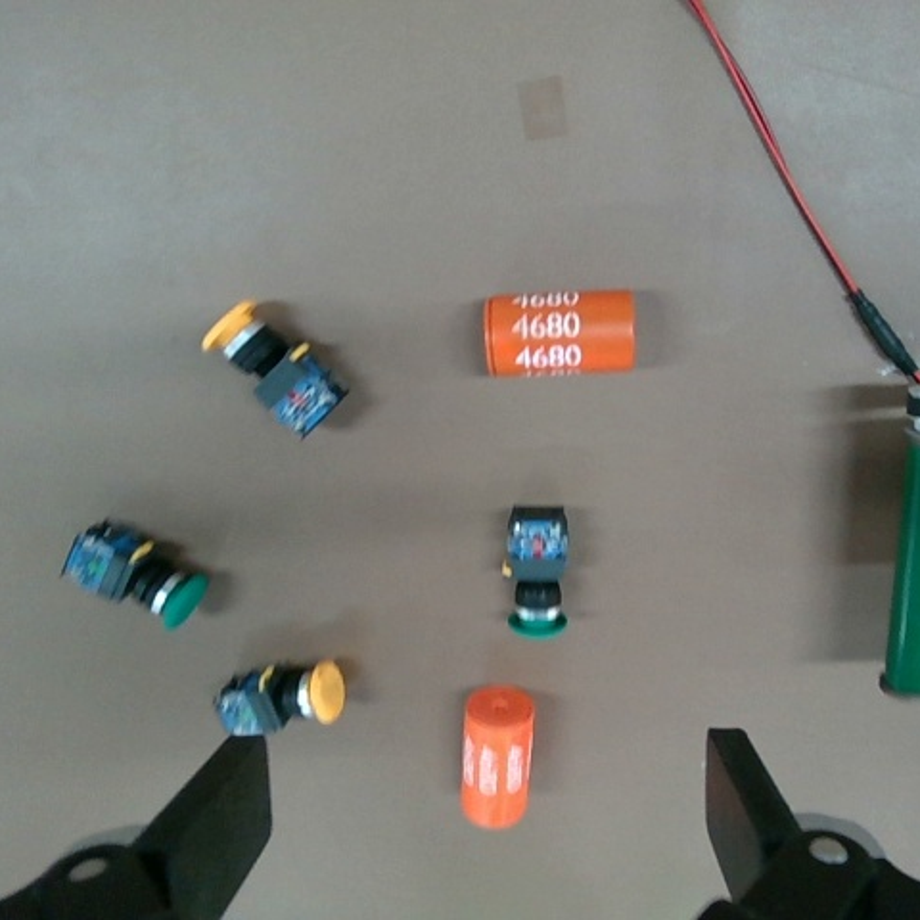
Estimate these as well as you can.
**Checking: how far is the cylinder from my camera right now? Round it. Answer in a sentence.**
The cylinder lies at roughly 0.48m from the camera.

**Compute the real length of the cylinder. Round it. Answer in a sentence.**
Tip to tip, the cylinder measures about 0.09m.

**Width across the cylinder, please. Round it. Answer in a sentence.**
The cylinder measures 0.04m across.

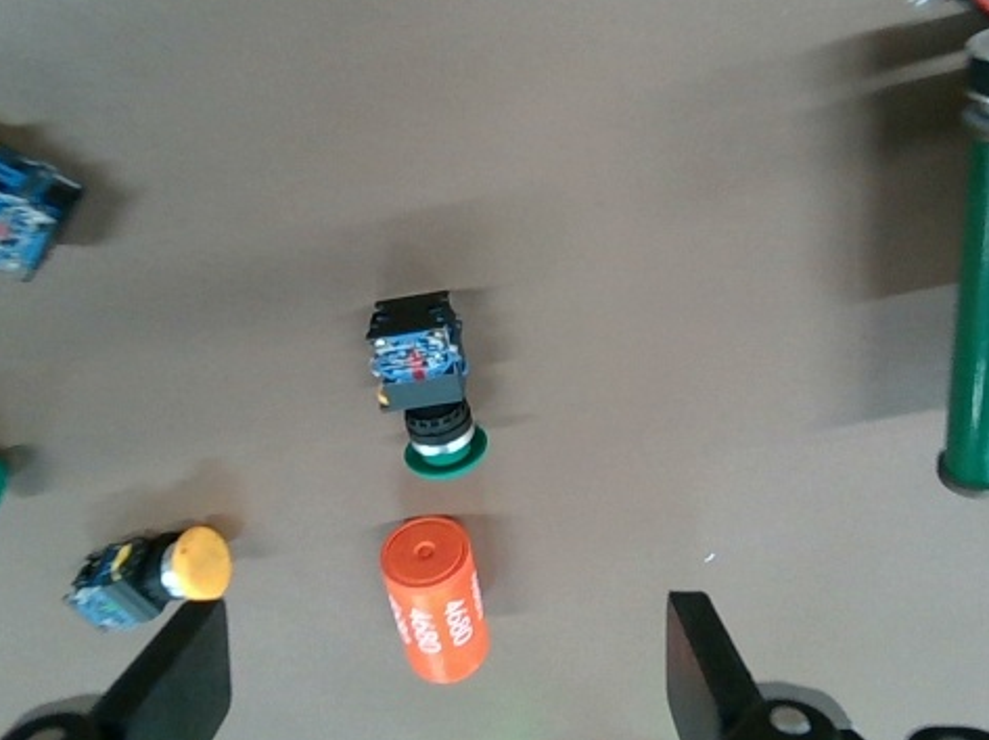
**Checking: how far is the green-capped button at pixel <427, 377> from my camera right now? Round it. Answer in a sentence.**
The green-capped button at pixel <427, 377> lies at roughly 0.34m from the camera.

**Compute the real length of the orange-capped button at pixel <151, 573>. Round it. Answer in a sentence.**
Tip to tip, the orange-capped button at pixel <151, 573> measures about 0.08m.

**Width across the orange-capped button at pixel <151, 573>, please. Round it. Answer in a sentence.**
The orange-capped button at pixel <151, 573> measures 0.04m across.

